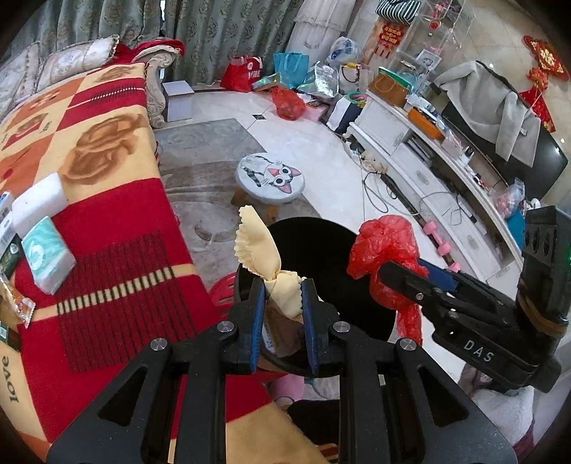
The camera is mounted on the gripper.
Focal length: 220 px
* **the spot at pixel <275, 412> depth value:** 0.14 m.
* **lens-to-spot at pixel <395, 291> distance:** 0.14 m.
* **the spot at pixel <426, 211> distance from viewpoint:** 1.21 m.
